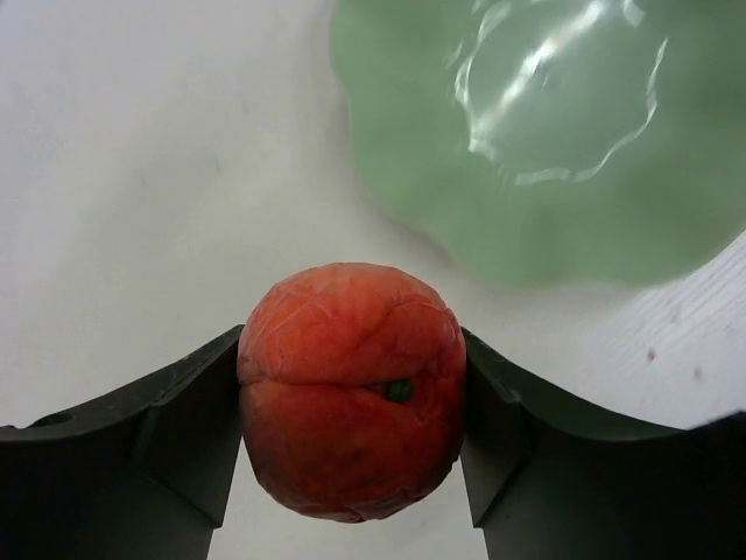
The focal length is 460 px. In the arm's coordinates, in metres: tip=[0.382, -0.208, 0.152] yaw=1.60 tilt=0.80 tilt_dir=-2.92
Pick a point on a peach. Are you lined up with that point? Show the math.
Peach: pixel (353, 350)
Spot straight below the gripper: (349, 337)
Gap right in the picture ~ 0.012 m
Gap up in the picture ~ 0.008 m (as if seen from straight overhead; perspective puts the point's pixel below the landing spot)
Picture right, in the arm's axes = (cos(yaw), sin(yaw)) = (cos(1.60), sin(1.60)) = (-0.029, 1.000)
Picture up, in the arm's axes = (-sin(yaw), cos(yaw)) = (-1.000, -0.029)
Move = gap right * picture right + gap up * picture up = 0.012 * (-0.029, 1.000) + 0.008 * (-1.000, -0.029) = (-0.008, 0.012) m
New position = tip + move = (0.382, -0.208) + (-0.008, 0.012) = (0.374, -0.196) m
Distance to move = sqrt((-0.008)**2 + 0.012**2) = 0.014 m
Lined up (within 0.02 m)? 0.014 < 0.02, so yes
